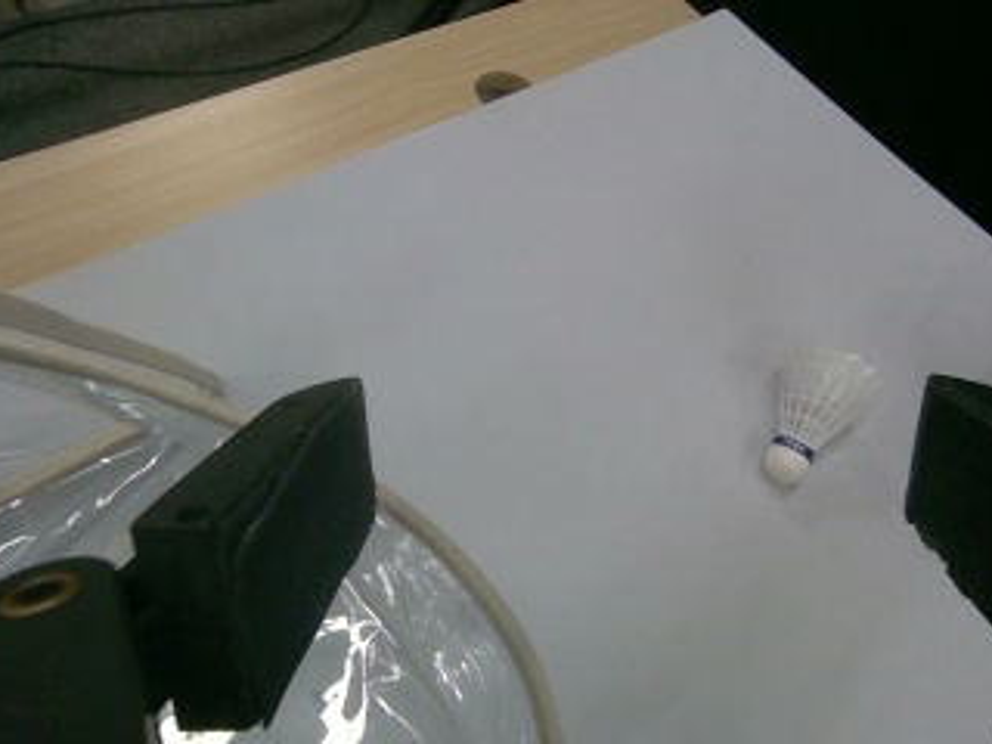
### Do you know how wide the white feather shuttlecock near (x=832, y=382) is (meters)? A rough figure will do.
It measures about 0.04 meters.

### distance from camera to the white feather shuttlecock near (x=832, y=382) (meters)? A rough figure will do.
That's 0.38 meters.

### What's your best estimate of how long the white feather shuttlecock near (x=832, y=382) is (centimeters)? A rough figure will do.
close to 7 centimeters

